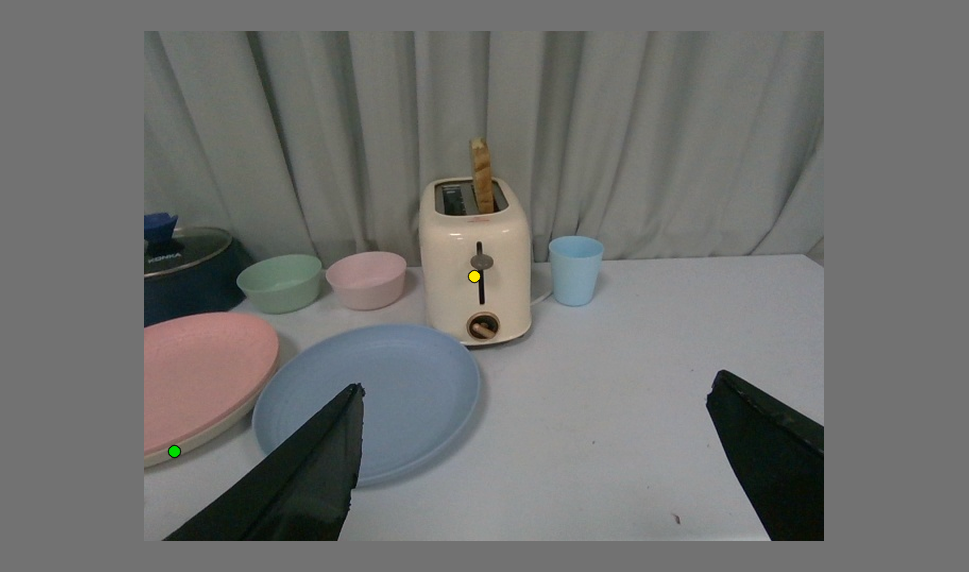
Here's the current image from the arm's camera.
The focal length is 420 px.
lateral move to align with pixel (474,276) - Left 20 millimetres.
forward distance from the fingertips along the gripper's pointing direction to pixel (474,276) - 345 millimetres.
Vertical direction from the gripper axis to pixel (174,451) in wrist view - Down.
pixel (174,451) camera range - 389 millimetres.
